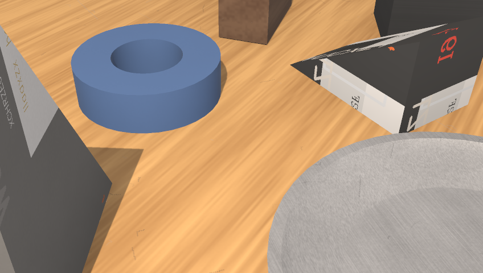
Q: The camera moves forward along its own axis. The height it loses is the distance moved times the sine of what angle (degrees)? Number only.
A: 37
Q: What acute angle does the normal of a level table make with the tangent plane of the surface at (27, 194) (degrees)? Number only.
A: 0
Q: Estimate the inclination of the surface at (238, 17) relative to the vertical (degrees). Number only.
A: 0
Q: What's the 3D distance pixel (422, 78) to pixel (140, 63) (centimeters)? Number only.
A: 13.0
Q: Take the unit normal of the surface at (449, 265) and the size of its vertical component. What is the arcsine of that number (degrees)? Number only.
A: 90
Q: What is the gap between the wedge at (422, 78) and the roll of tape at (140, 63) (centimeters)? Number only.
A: 3.9
